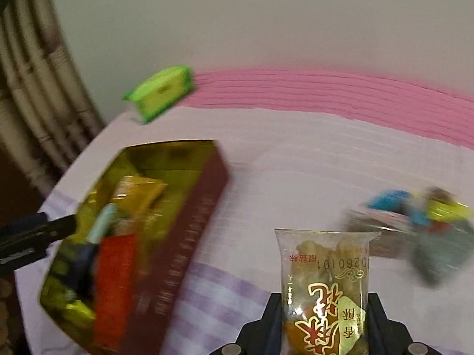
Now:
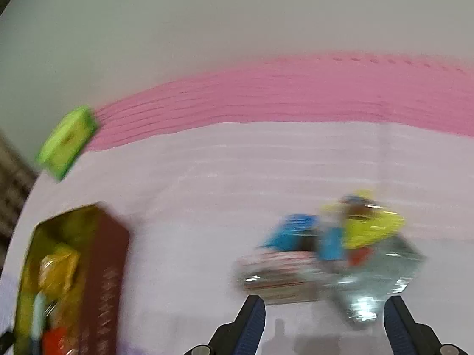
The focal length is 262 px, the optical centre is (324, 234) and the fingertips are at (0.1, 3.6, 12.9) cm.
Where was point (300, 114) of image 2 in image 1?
[394, 124]
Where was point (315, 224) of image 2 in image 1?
[409, 197]
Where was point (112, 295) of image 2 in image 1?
[203, 219]
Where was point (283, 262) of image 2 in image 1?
[385, 216]
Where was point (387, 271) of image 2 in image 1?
[458, 242]
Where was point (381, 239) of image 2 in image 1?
[455, 220]
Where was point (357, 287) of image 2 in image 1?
[437, 248]
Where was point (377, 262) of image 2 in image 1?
[452, 234]
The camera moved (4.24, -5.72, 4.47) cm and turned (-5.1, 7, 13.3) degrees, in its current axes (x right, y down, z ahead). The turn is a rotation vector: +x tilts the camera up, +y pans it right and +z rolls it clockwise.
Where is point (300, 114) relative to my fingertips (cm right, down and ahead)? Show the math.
In image 1: (394, 124)
Lens distortion: too large to triangulate
Depth ≈ 26.6 cm
Right of the camera ≈ -2.7 cm
Down from the camera ≈ -13.2 cm
From the fingertips = (right, down, depth) − fingertips = (-2.7, -13.2, 26.6) − (0.1, 3.6, 12.9) = (-2.8, -16.8, 13.7) cm
Would the fingertips close on that exact spot? no
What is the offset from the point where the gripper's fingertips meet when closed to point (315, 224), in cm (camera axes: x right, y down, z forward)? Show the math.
In image 1: (409, 197)
Lens distortion: small
Corrected for the turn = (409, 197) rotated by (5.1, -7, -13.3) degrees = (363, 160)
Disparity in y = 160 − 224 = -64 px
Pixels from centre = 160 − 234 = -74 px
Depth = (focal length × move down − pixels from centre × move ahead) ÷ disparity = (262 × (-5.72) − (-74) × 4.47) ÷ (-64) = (-1498.64 − (-330.78)) ÷ (-64) = -1167.86 ÷ (-64) = 18.2 cm
Right of the camera = (x − centre x) × depth ÷ focal length = (315 − 324) × 18.2 ÷ 262 = -0.6 cm
Down from the camera = (y − centre y) × depth ÷ focal length = (224 − 234) × 18.2 ÷ 262 = -0.7 cm
From the fingertips = (right, down, depth) − fingertips = (-0.6, -0.7, 18.2) − (0.1, 3.6, 12.9) = (-0.7, -4.3, 5.3) cm
Would the fingertips close on that exact spot? no
